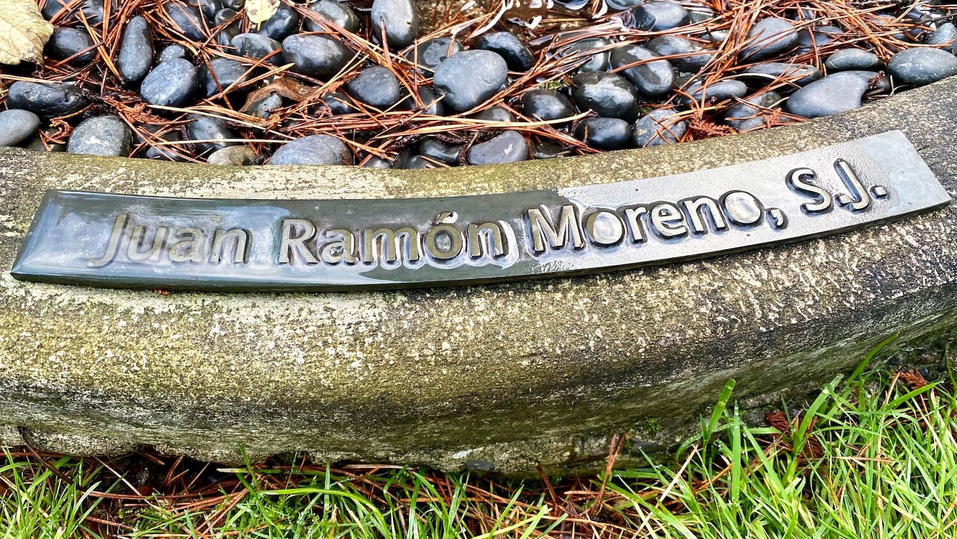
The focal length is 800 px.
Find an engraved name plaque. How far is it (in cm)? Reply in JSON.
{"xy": [473, 225], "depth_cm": 37.8}
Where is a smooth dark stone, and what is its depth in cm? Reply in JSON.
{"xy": [829, 96], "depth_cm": 48.8}
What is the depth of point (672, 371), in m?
0.38
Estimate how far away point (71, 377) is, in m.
0.36
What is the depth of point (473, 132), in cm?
48.2
